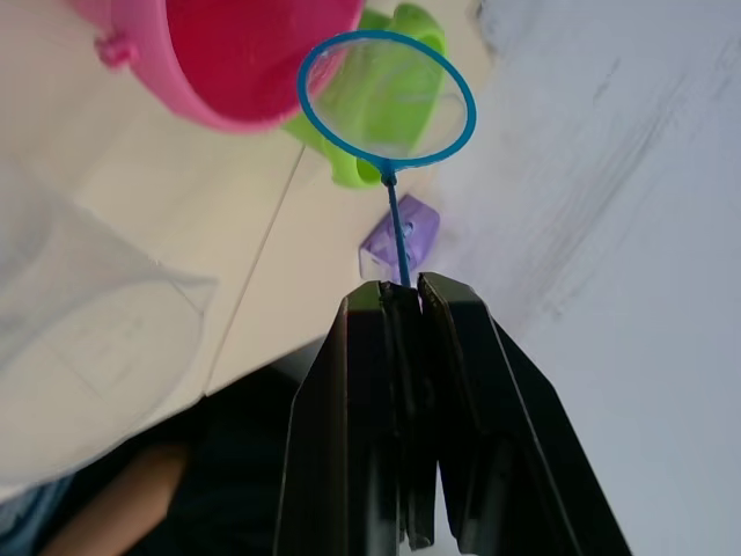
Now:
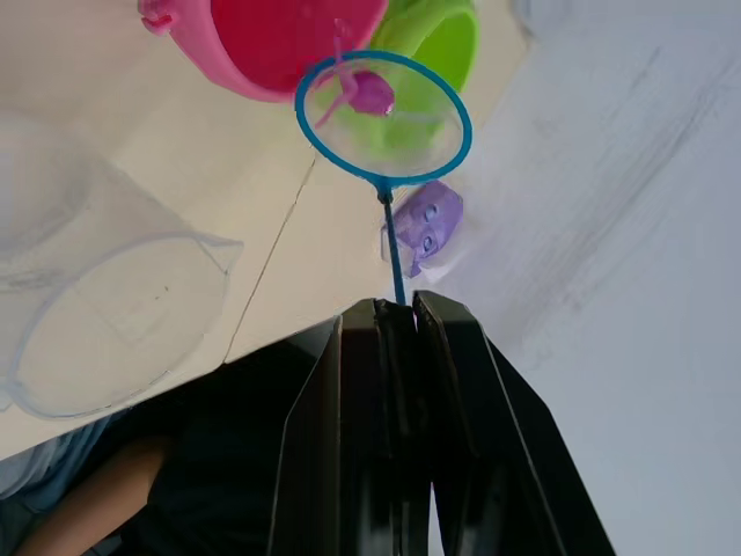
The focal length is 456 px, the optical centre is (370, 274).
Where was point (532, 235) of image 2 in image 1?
[508, 246]
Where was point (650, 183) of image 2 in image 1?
[619, 190]
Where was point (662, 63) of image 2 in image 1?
[622, 73]
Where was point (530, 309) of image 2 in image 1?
[512, 320]
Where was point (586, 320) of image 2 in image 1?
[567, 327]
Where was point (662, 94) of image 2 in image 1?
[625, 103]
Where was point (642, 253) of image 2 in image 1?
[616, 258]
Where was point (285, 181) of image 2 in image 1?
[257, 208]
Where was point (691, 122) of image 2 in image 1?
[654, 129]
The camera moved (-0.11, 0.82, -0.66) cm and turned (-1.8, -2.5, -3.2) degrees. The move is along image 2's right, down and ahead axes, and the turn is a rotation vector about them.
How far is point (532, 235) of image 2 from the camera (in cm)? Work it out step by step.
Same point in image 1: (508, 246)
Lens distortion: small
Corrected for the turn = (508, 246) rotated by (1.8, 2.5, 3.2) degrees = (532, 240)
Shift in y = 240 − 235 = 5 px, too small to triangulate
Estimated depth ≈ 75.3 cm
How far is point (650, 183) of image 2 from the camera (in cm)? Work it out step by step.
Same point in image 1: (619, 190)
Lens distortion: small
Corrected for the turn = (619, 190) rotated by (1.8, 2.5, 3.2) degrees = (652, 188)
Shift in y = 188 − 183 = 5 px, too small to triangulate
Estimated depth ≈ 66.8 cm
